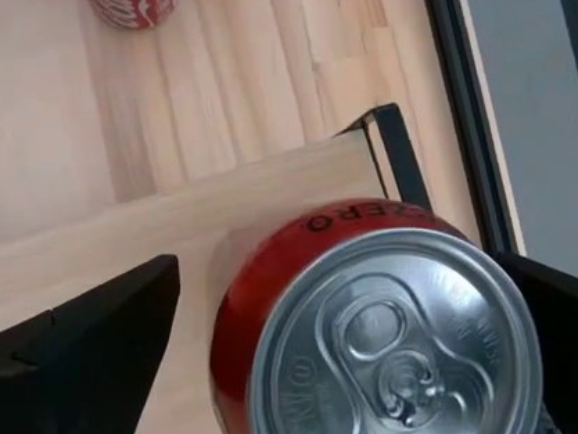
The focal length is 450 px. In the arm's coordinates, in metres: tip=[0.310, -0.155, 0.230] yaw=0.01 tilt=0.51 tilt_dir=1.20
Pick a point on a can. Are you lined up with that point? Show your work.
Can: pixel (374, 347)
Spot straight below the gripper: (342, 270)
Error right in the picture ≈ -0.003 m
Error up in the picture ≈ -0.011 m
Picture right, in the arm's axes = (cos(yaw), sin(yaw)) = (cos(0.01), sin(0.01)) = (1.000, 0.010)
Picture up, in the arm's axes = (-sin(yaw), cos(yaw)) = (-0.010, 1.000)
Move = error right × picture right + error up × picture up = -0.003 × (1.000, 0.010) + (-0.011) × (-0.010, 1.000) = (-0.003, -0.011) m
New position = tip + move = (0.310, -0.155) + (-0.003, -0.011) = (0.307, -0.166) m
Length of the move = √((-0.003)² + (-0.011)²) = 0.011 m
Lined up (within 0.02 m)? 0.011 < 0.02, so yes
